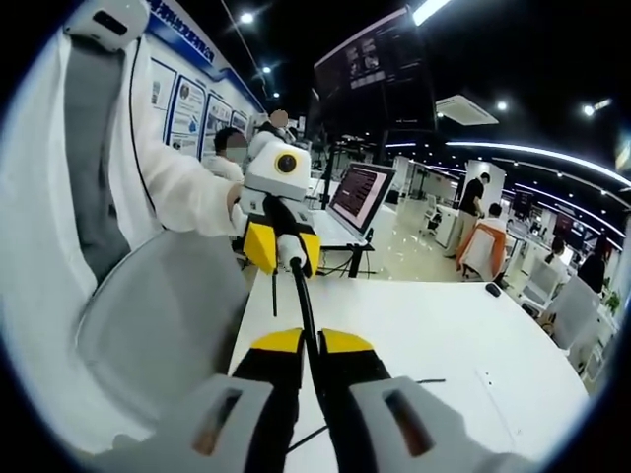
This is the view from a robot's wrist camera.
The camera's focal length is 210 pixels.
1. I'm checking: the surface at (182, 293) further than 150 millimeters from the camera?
yes
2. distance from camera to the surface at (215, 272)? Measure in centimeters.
around 41.6 centimeters
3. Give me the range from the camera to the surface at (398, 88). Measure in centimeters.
around 40.4 centimeters
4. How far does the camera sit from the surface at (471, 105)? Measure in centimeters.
around 184.0 centimeters
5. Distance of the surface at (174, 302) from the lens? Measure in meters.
around 0.274 meters
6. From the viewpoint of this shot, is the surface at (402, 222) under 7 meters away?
yes
